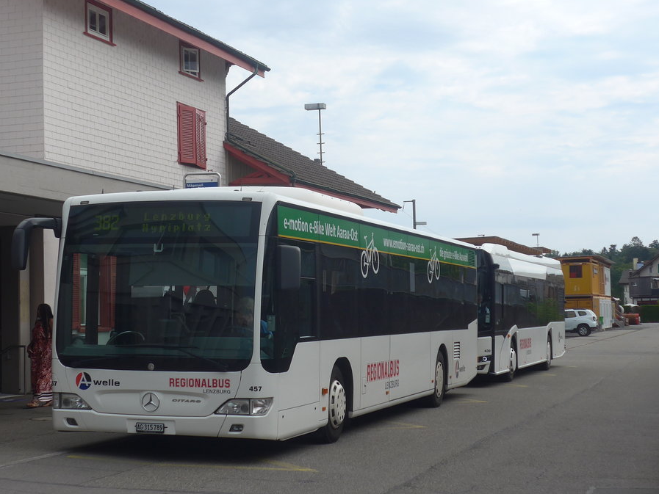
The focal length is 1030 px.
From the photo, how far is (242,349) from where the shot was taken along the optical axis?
32.9 feet

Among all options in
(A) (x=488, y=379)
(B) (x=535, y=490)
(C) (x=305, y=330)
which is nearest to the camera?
(B) (x=535, y=490)

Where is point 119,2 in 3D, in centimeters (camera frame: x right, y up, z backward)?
(-436, 507, -2116)

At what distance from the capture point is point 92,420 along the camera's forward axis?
10413 millimetres

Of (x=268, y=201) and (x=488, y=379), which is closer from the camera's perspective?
(x=268, y=201)

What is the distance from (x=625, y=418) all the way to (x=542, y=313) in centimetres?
1202

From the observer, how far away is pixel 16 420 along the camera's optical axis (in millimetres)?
14532

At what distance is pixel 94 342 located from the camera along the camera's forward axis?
34.3ft

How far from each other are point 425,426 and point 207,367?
475cm

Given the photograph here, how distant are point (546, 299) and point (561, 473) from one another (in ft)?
59.1

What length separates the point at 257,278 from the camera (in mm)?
10141

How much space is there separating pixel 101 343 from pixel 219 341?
1294mm

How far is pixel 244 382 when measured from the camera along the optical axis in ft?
32.8

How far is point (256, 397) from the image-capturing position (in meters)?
9.97

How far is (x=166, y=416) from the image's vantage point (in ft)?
33.2

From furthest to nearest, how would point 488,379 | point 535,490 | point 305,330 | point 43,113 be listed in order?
1. point 488,379
2. point 43,113
3. point 305,330
4. point 535,490

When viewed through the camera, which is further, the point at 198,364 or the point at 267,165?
the point at 267,165

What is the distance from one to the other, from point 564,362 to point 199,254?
23306 mm

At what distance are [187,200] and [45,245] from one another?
9181mm

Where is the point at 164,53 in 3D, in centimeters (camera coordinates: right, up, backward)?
(-385, 452, -2381)

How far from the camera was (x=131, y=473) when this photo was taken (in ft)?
31.6

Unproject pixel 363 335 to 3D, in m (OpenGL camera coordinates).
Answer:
(0.42, -1.09, -12.81)
